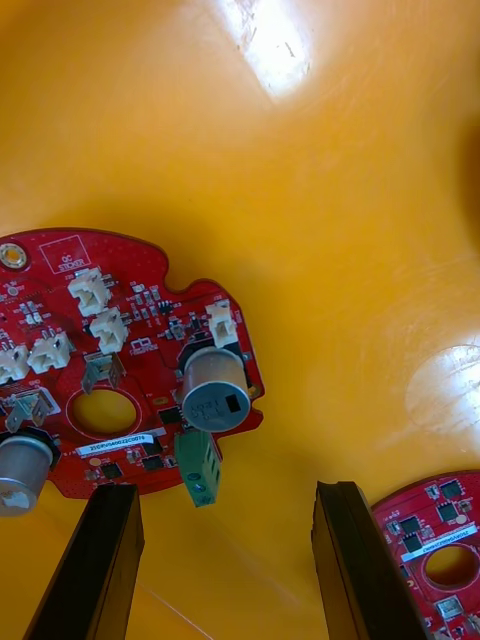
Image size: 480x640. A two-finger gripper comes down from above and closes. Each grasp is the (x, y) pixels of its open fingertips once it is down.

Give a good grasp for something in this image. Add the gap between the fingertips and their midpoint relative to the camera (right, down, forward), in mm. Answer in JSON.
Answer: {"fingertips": [[138, 363], [287, 348]], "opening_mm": 38, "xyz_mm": [-4, 12, 99]}

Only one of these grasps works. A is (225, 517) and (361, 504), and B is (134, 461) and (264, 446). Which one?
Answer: B

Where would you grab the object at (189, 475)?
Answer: [[149, 469], [252, 445]]

